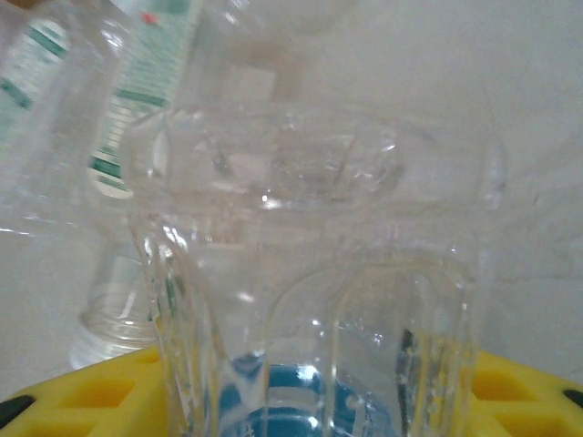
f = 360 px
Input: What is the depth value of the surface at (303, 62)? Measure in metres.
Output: 0.169 metres.
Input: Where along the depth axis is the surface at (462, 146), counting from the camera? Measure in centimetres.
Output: It's 13.8 centimetres away.
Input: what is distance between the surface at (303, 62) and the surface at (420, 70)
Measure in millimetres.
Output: 54 millimetres
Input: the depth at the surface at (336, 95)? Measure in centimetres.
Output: Estimated at 16.1 centimetres.
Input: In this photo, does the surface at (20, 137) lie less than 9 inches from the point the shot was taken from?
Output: yes
